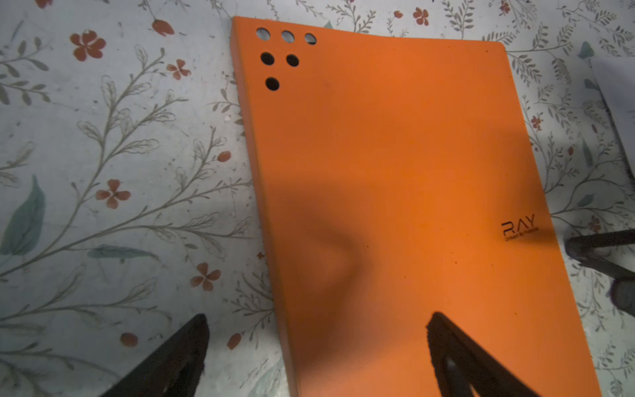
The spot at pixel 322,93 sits 5.4 inches from the camera.
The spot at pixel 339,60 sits 5.7 inches from the camera.
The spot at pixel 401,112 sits 5.9 inches from the camera.
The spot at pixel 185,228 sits 4.9 inches from the camera.
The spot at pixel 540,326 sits 6.2 inches from the camera.
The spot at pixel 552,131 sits 8.6 inches from the camera.
